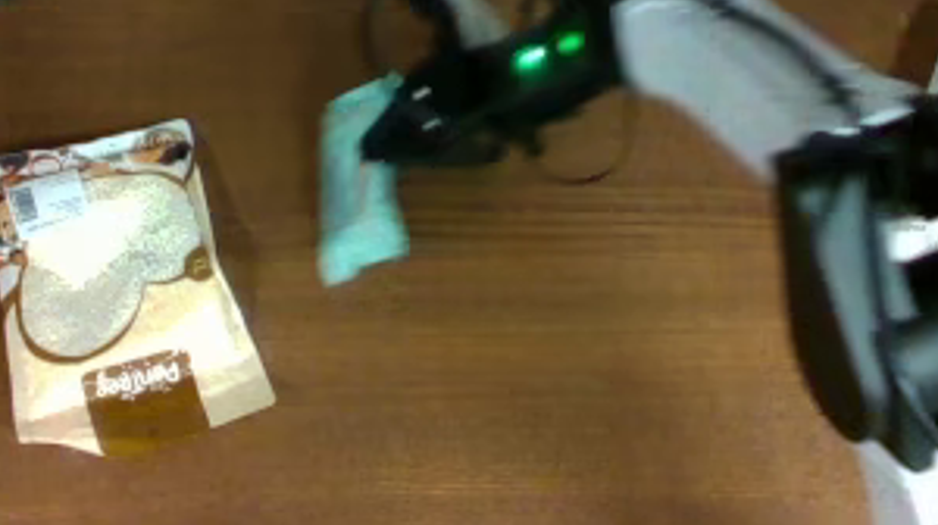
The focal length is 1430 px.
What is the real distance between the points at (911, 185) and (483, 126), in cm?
28.1
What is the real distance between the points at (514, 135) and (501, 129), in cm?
1.7
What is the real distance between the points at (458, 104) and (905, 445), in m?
0.34
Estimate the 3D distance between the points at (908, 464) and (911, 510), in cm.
3.6
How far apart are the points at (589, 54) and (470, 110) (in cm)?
8.5
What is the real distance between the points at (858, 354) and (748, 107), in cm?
12.6
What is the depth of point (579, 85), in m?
0.82
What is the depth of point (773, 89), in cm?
60.6
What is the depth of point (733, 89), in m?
0.64
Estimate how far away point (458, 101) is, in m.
0.82
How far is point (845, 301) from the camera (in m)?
0.55
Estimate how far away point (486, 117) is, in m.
0.82
